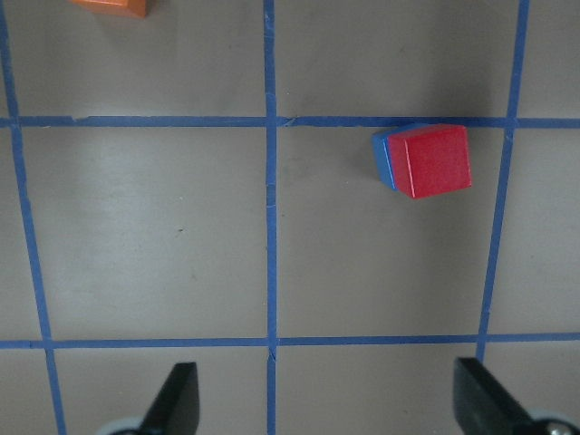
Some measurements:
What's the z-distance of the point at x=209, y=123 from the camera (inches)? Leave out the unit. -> 16.0
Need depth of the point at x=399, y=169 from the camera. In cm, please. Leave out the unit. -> 35.3
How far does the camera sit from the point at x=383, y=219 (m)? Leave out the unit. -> 0.436
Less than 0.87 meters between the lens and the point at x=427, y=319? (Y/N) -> Y.
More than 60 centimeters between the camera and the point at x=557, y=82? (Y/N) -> N.
